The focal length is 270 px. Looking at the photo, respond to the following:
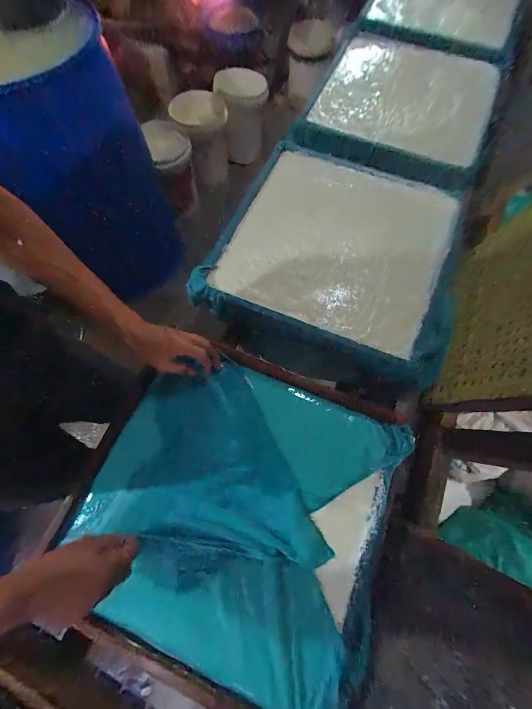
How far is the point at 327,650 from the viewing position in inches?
15.74

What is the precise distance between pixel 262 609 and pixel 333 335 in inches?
19.30

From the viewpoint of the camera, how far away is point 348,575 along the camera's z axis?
0.436m

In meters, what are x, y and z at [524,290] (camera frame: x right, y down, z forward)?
(0.467, -0.115, 0.488)

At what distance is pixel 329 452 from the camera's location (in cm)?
49.1

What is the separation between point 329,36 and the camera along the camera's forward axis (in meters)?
1.322

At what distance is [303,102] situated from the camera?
4.780 ft

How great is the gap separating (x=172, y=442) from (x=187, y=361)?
0.501ft

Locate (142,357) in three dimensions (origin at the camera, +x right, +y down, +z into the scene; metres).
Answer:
(-0.226, 0.006, 0.495)

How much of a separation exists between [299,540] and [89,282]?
54.4cm

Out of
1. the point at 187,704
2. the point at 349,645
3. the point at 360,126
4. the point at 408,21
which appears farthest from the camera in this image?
the point at 408,21

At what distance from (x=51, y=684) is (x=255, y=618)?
1.047 ft

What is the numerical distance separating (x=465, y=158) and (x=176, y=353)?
1276 mm

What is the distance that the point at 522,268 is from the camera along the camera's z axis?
1.640ft

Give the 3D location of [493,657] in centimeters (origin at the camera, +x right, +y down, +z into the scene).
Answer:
(29.6, 39.6, 35.2)

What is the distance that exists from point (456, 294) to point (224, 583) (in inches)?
27.40

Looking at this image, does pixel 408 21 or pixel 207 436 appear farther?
pixel 408 21

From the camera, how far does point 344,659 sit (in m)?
0.398

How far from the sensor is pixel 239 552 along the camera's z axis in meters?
0.446

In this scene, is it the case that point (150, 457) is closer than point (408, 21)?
Yes

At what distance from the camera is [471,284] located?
0.563 meters

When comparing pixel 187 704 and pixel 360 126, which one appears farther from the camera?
pixel 360 126

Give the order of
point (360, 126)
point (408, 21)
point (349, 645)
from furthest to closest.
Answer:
point (408, 21), point (360, 126), point (349, 645)
